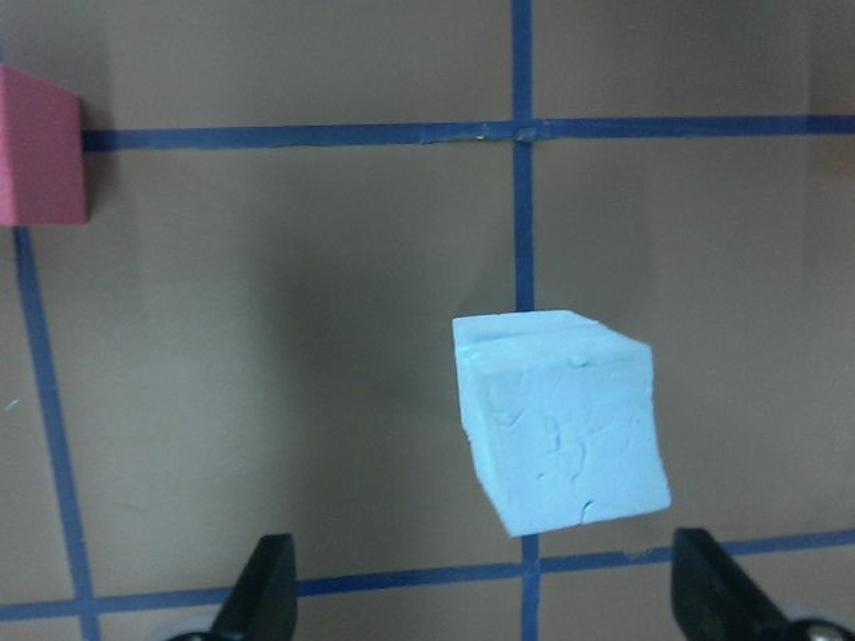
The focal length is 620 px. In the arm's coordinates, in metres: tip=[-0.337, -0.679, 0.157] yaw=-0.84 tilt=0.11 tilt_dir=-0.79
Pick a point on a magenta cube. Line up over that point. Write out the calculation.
Magenta cube: at (40, 114)
Spot straight below the gripper: (423, 399)
Offset right in the picture ≈ -0.159 m
Offset up in the picture ≈ 0.136 m
Picture right, in the arm's axes = (cos(yaw), sin(yaw)) = (cos(-0.84), sin(-0.84)) = (0.667, -0.745)
Picture up, in the arm's axes = (-sin(yaw), cos(yaw)) = (0.745, 0.667)
Move = offset right × picture right + offset up × picture up = -0.159 × (0.667, -0.745) + 0.136 × (0.745, 0.667) = (-0.005, 0.209) m
Target = tip + move = (-0.337, -0.679) + (-0.005, 0.209) = (-0.342, -0.470) m
Length of the move = √((-0.005)² + 0.209²) = 0.209 m
Already lined up (within 0.02 m)? 0.209 ≥ 0.02, so no
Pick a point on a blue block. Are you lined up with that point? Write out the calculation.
Blue block: at (556, 387)
Spot straight below the gripper: (423, 399)
Offset right in the picture ≈ 0.034 m
Offset up in the picture ≈ 0.030 m
Picture right, in the arm's axes = (cos(yaw), sin(yaw)) = (cos(-0.84), sin(-0.84)) = (0.667, -0.745)
Picture up, in the arm's axes = (-sin(yaw), cos(yaw)) = (0.745, 0.667)
Move = offset right × picture right + offset up × picture up = 0.034 × (0.667, -0.745) + 0.030 × (0.745, 0.667) = (0.045, -0.005) m
Target = tip + move = (-0.337, -0.679) + (0.045, -0.005) = (-0.292, -0.684) m
Length of the move = √(0.045² + (-0.005)²) = 0.045 m
Lined up (within 0.02 m)? 0.045 ≥ 0.02, so no
